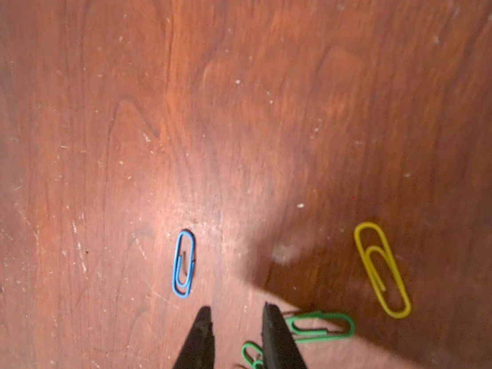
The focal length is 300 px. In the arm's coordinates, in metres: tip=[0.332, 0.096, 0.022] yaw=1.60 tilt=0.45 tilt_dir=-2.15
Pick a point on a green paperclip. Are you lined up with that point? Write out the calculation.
Green paperclip: pixel (313, 335)
Spot straight below the gripper: (255, 300)
Error right in the image ≈ 0.021 m
Error up in the image ≈ -0.007 m
Image right, in the arm's axes = (cos(yaw), sin(yaw)) = (cos(1.60), sin(1.60)) = (-0.029, 1.000)
Image up, in the arm's axes = (-sin(yaw), cos(yaw)) = (-1.000, -0.029)
Move = error right × image right + error up × image up = 0.021 × (-0.029, 1.000) + (-0.007) × (-1.000, -0.029) = (0.006, 0.021) m
Target = tip + move = (0.332, 0.096) + (0.006, 0.021) = (0.338, 0.117) m
Distance to move = √(0.006² + 0.021²) = 0.022 m
Lined up (within 0.02 m)? 0.022 ≥ 0.02, so no
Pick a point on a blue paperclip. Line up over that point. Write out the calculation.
Blue paperclip: pixel (180, 285)
Spot straight below the gripper: (255, 300)
Error right in the image ≈ -0.032 m
Error up in the image ≈ -0.004 m
Image right, in the arm's axes = (cos(yaw), sin(yaw)) = (cos(1.60), sin(1.60)) = (-0.029, 1.000)
Image up, in the arm's axes = (-sin(yaw), cos(yaw)) = (-1.000, -0.029)
Move = error right × image right + error up × image up = -0.032 × (-0.029, 1.000) + (-0.004) × (-1.000, -0.029) = (0.005, -0.032) m
Target = tip + move = (0.332, 0.096) + (0.005, -0.032) = (0.337, 0.064) m
Distance to move = √(0.005² + (-0.032)²) = 0.032 m
Lined up to begin with (within 0.02 m)? 0.032 ≥ 0.02, so no
